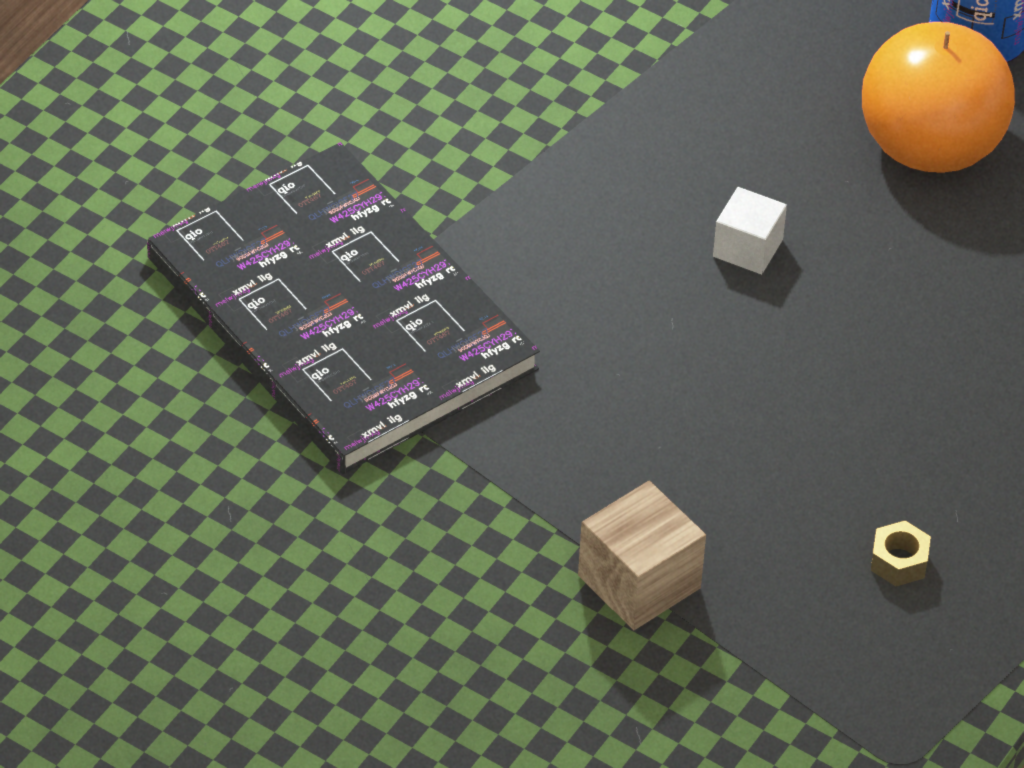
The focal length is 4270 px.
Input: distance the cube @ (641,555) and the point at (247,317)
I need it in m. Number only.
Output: 0.25
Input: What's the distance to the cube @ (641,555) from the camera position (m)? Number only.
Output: 1.97
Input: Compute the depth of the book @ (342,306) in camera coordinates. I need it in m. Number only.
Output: 2.10
